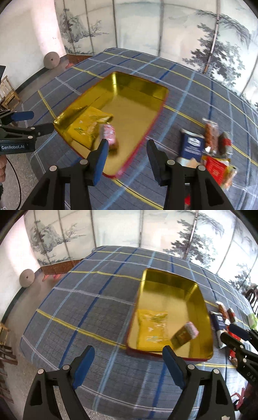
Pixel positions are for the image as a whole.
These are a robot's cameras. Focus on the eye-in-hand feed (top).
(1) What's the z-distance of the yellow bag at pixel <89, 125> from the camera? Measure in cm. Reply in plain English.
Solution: The distance from the camera to the yellow bag at pixel <89, 125> is 21.5 cm.
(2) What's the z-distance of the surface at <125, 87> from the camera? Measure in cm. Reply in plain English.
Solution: The distance from the camera to the surface at <125, 87> is 33.5 cm.
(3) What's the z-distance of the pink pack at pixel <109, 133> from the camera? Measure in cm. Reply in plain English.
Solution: The distance from the camera to the pink pack at pixel <109, 133> is 17.0 cm.
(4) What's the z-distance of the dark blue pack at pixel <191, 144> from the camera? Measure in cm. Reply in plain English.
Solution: The distance from the camera to the dark blue pack at pixel <191, 144> is 18.3 cm.
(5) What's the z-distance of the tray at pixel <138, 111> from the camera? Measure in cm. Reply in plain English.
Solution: The distance from the camera to the tray at pixel <138, 111> is 27.0 cm.
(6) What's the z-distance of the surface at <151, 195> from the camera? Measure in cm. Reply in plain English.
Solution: The distance from the camera to the surface at <151, 195> is 13.3 cm.
